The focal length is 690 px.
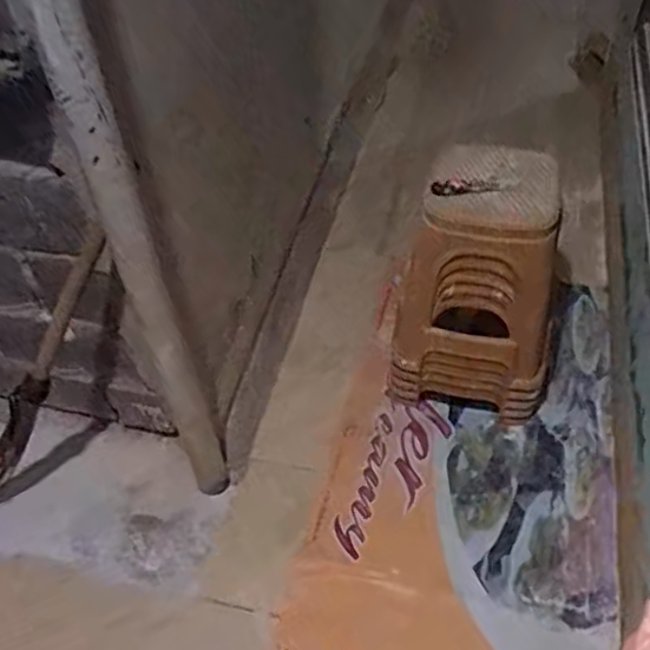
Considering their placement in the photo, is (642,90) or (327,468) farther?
(642,90)

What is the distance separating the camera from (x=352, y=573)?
4.956 ft

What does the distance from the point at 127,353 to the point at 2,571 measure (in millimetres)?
555

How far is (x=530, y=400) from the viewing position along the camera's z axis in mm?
1675

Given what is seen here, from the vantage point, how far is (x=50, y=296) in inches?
53.64

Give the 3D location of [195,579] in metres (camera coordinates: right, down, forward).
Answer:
(-0.280, 0.549, 1.480)

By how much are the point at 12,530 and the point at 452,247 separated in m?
1.148

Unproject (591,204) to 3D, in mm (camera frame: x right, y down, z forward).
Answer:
(905, -408, 2319)

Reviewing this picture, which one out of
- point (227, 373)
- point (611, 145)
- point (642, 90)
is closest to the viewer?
point (227, 373)

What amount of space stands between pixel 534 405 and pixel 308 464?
1.913 ft

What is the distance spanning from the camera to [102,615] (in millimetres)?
1449

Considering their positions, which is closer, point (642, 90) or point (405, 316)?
point (405, 316)

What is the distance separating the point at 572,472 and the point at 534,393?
20.3 centimetres

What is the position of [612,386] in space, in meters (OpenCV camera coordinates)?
(0.740, 0.158, 1.756)

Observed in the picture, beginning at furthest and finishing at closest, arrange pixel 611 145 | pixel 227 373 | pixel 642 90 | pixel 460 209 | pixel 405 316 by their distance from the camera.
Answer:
1. pixel 611 145
2. pixel 642 90
3. pixel 227 373
4. pixel 405 316
5. pixel 460 209

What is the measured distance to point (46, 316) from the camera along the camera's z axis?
1.406 m

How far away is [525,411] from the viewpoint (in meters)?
1.699

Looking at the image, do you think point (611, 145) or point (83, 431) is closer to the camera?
point (83, 431)

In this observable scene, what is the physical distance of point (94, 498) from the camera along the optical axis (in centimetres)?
156.9

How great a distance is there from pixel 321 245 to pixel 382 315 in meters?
0.399

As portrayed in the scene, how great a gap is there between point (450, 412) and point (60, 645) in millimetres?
1018

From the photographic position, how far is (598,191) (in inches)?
91.10

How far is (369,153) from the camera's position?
8.539 ft
